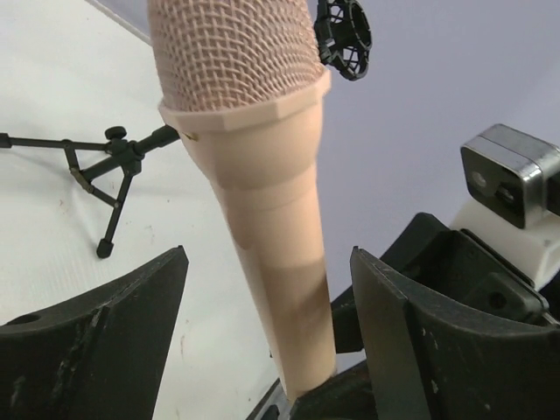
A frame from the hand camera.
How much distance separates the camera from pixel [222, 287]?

I'd say 0.617 m.

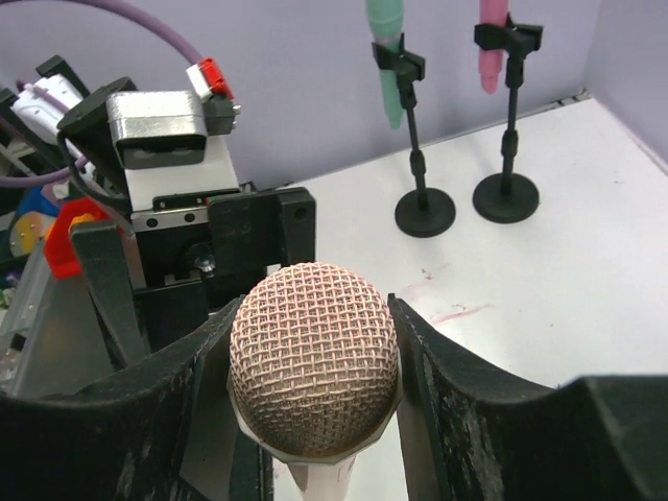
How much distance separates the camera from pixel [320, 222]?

I'd say 0.815 m.

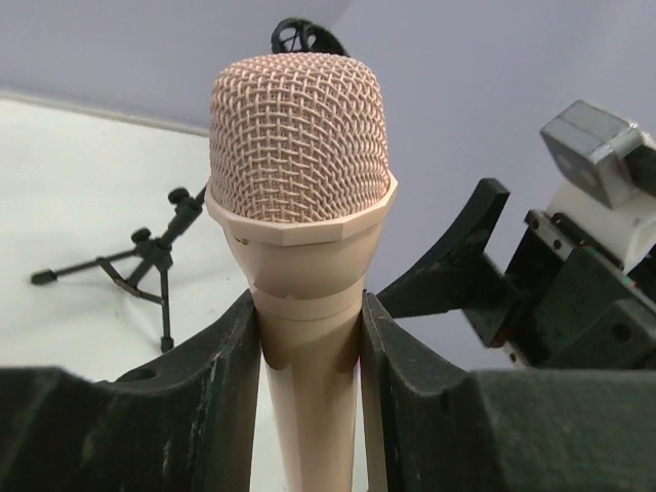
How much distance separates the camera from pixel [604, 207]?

I'd say 0.200 m.

